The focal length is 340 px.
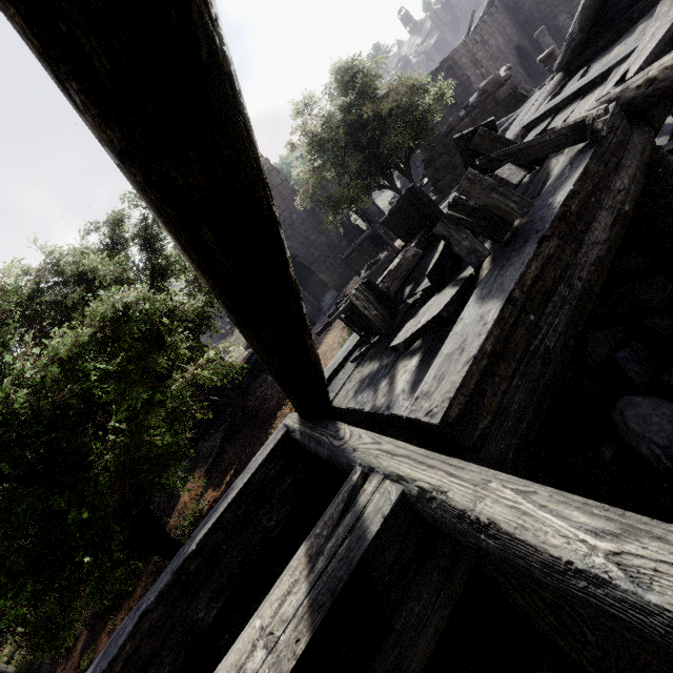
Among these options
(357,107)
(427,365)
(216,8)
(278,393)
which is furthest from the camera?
(357,107)

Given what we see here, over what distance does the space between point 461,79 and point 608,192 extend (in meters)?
22.4

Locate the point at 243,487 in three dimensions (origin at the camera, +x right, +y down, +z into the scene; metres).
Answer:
(-1.11, 1.80, 4.02)

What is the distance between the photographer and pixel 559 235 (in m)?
2.95

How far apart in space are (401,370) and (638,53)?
539 cm

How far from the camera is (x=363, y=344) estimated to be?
15.5 ft

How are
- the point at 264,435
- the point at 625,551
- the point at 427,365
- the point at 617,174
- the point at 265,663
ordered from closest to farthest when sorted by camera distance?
the point at 625,551, the point at 265,663, the point at 427,365, the point at 617,174, the point at 264,435

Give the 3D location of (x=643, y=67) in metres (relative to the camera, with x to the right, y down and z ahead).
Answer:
(3.68, -3.23, 4.04)

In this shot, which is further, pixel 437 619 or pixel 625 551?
pixel 437 619

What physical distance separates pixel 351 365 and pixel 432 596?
8.99ft

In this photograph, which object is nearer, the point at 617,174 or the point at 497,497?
the point at 497,497

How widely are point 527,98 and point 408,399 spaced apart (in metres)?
13.5

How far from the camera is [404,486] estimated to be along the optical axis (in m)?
2.05

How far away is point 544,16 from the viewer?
2355 centimetres

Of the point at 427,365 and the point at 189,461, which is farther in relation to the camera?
the point at 189,461

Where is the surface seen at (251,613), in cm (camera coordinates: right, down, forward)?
(-102, 333, 405)

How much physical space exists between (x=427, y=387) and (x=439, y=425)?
16.3 inches

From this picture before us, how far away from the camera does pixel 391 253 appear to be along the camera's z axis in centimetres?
1388

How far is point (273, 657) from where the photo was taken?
1.87m

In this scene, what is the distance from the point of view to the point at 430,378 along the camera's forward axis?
8.58 ft

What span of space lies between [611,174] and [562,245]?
1.29 m

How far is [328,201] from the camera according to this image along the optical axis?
47.5ft

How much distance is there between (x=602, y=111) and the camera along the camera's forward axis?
10.5 feet
